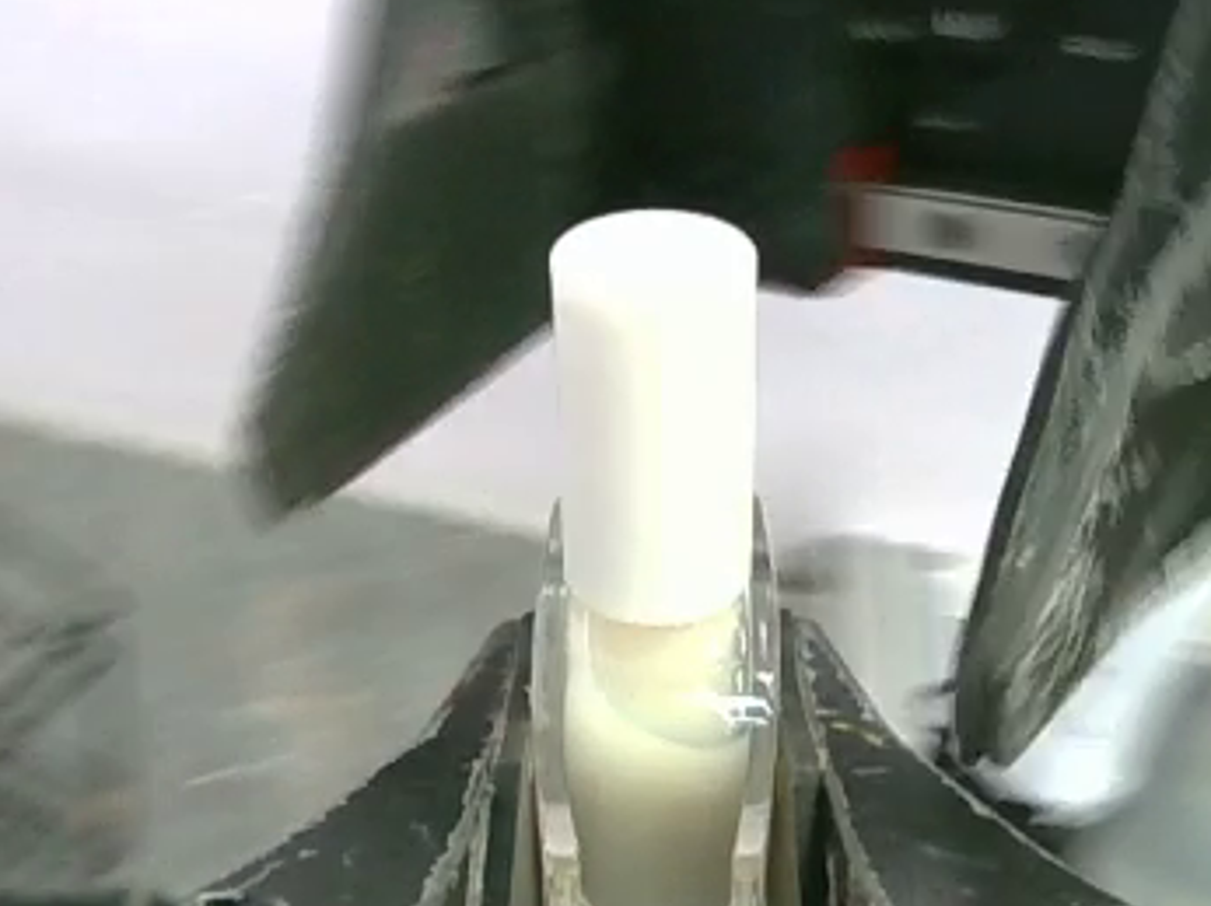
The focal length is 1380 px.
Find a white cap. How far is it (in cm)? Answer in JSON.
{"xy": [649, 285], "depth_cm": 9.7}
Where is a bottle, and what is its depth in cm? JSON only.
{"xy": [656, 606], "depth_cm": 11.1}
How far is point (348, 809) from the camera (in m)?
0.094
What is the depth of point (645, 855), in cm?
11.6
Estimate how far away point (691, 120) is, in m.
0.198
